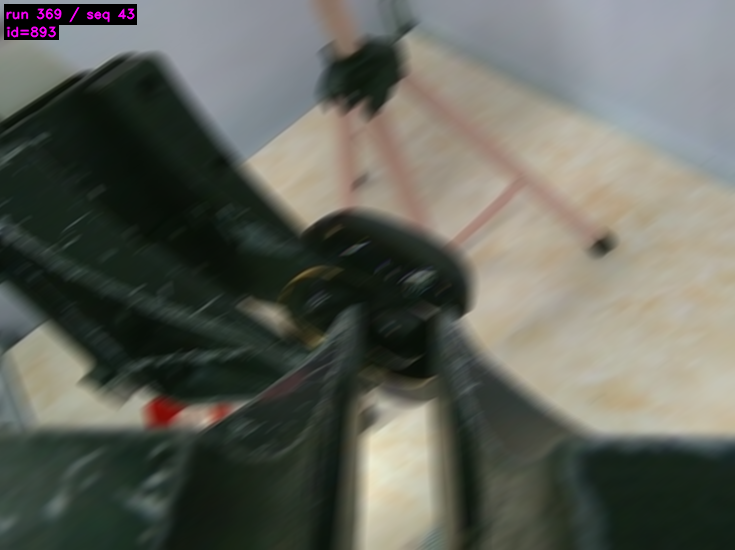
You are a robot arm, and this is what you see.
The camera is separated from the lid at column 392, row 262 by 16.0 cm.
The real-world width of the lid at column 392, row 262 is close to 1.7 cm.
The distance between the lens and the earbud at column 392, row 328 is 15.1 cm.
